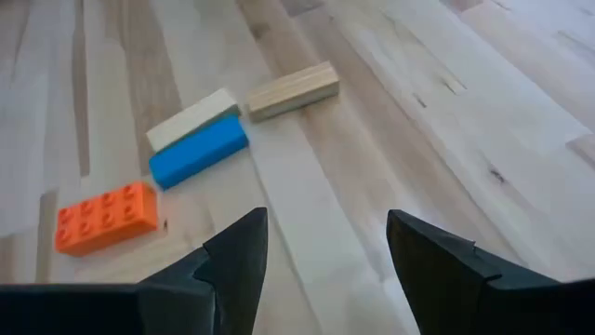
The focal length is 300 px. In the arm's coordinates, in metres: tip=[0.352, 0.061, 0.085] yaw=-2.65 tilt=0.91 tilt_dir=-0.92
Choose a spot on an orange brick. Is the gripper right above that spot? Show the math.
Orange brick: at (114, 217)
Where the gripper would land: (347, 273)
Gap right in the picture: about -0.153 m
Gap up in the picture: about 0.036 m
Picture right, in the arm's axes = (cos(yaw), sin(yaw)) = (cos(-2.65), sin(-2.65)) = (-0.882, -0.472)
Picture up, in the arm's axes = (-sin(yaw), cos(yaw)) = (0.472, -0.882)
Move = gap right * picture right + gap up * picture up = -0.153 * (-0.882, -0.472) + 0.036 * (0.472, -0.882) = (0.152, 0.040) m
Goal = tip + move = (0.352, 0.061) + (0.152, 0.040) = (0.504, 0.101) m
Length of the move = sqrt(0.152^2 + 0.040^2) = 0.157 m
Lined up (within 0.02 m)? 0.157 >= 0.02, so no
